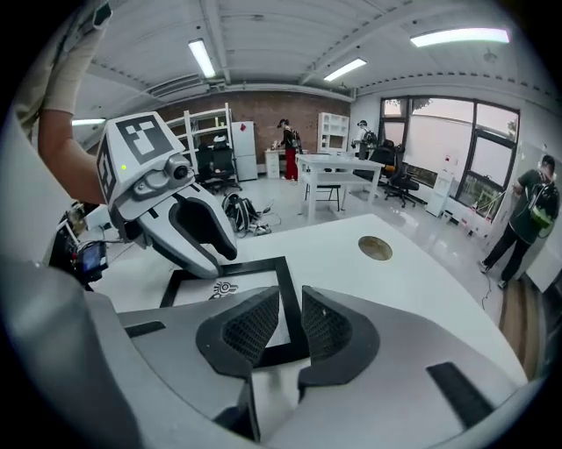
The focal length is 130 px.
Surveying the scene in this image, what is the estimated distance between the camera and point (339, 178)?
130.7 cm

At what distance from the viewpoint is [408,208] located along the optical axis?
2069 millimetres

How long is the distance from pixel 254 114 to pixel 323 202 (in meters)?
3.257

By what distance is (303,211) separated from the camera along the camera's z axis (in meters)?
1.924

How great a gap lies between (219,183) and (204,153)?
0.856 m

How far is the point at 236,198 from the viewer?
1466 mm

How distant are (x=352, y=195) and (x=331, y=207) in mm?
872

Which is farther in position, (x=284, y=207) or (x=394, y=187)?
(x=394, y=187)

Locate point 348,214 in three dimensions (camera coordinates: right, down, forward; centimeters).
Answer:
(93.6, -12.7, 185.9)

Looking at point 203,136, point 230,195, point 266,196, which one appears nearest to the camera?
point 230,195

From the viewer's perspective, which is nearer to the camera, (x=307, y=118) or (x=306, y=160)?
(x=306, y=160)

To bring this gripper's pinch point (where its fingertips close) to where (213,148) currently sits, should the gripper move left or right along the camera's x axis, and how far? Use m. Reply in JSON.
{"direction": "left", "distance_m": 1.713}

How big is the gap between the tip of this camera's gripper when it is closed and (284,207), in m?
1.980

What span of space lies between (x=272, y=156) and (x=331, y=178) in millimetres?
2681

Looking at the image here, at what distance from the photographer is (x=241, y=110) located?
2.969 meters

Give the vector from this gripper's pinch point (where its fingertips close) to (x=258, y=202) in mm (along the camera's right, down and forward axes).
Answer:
(-456, -419, 2181)

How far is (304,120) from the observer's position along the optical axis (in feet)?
11.437

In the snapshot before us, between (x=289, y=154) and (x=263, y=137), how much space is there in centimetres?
115.4

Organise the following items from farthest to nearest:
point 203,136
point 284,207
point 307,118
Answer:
point 307,118, point 203,136, point 284,207

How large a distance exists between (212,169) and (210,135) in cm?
126.1

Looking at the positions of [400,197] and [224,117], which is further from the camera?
[224,117]

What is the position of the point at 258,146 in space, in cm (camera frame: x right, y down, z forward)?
(-79.0, -228.2, 362.1)

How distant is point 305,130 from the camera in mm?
3653

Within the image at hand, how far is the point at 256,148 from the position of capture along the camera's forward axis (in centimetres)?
363.8

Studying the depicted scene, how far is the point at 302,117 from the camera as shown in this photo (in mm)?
3436

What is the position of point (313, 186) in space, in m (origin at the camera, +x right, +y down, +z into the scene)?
(0.250, -0.317, 1.112)
